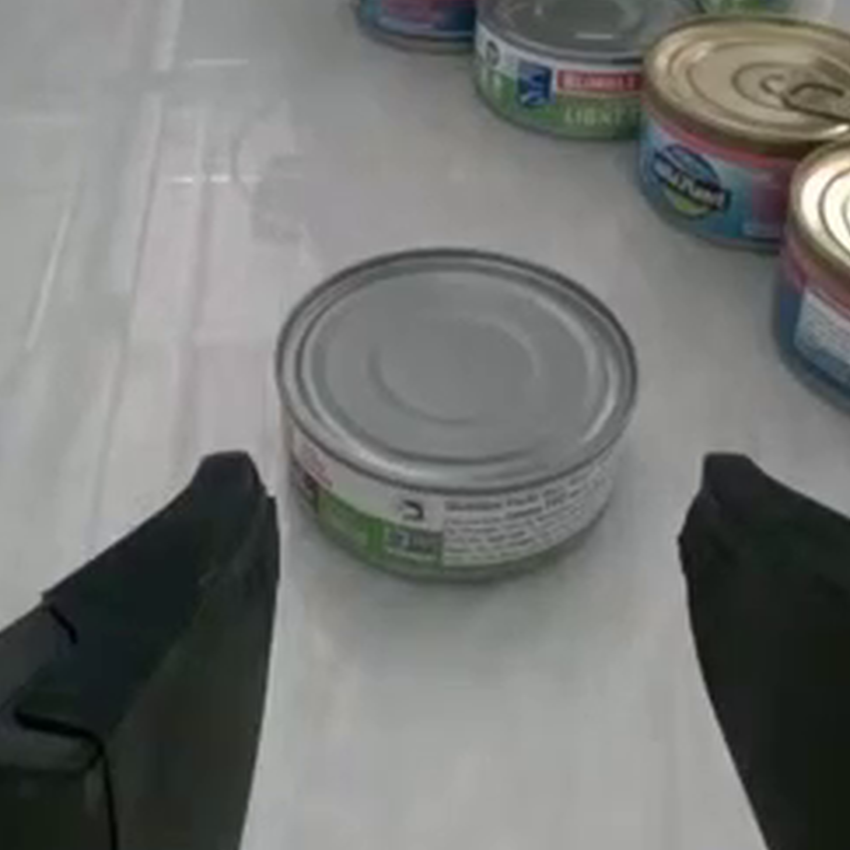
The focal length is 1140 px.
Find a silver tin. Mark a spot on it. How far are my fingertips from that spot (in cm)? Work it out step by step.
Where the fingertips would meet: pixel (476, 517), depth ≈ 11.0 cm
Silver tin: pixel (463, 411), depth ≈ 29.5 cm
Forward = object depth − fingertip depth = 29.5 − 11.0 = 18.5 cm
Right of the fingertips ≈ 1.4 cm
Down from the fingertips ≈ 0.5 cm
Distance = √(forward² + right² + down²) = √(18.5² + 1.4² + 0.5²) = 18.6 cm
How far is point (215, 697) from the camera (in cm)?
8.0
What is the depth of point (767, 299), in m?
0.422
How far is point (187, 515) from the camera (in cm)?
9.2
